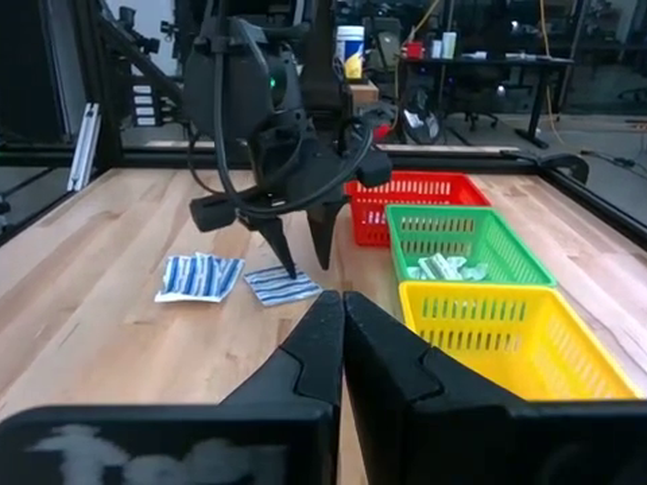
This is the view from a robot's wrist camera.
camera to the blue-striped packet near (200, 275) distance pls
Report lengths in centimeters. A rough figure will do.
It's about 42 cm away.

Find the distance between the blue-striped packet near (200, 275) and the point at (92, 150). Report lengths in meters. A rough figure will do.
They're about 0.41 m apart.

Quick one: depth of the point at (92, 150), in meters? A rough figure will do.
Depth: 0.68 m.

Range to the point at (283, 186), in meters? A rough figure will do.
0.35 m.

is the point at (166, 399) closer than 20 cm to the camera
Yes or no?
no

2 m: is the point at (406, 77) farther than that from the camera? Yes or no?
yes

